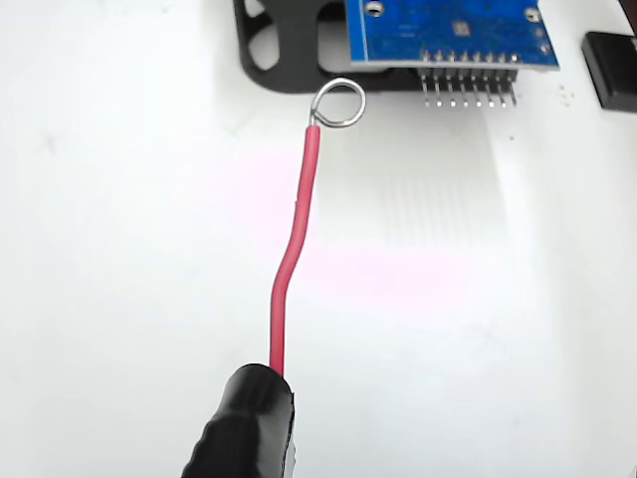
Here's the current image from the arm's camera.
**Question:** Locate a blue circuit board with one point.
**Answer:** (448, 34)

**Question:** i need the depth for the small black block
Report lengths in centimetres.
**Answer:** around 35.4 centimetres

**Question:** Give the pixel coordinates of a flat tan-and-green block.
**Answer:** I can't find the flat tan-and-green block in this picture.

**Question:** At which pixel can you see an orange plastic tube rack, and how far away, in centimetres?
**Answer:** I can't tell, because I don't see any orange plastic tube rack.

